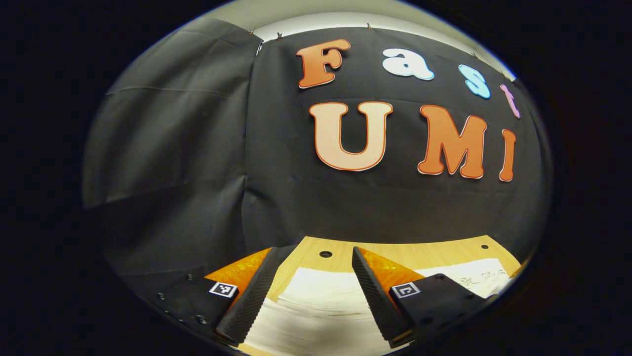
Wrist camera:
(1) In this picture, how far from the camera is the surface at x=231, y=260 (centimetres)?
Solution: 60.6 cm
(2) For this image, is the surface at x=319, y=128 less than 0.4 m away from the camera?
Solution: no
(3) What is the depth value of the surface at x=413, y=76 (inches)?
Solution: 18.3 in
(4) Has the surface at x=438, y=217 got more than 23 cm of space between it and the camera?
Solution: yes
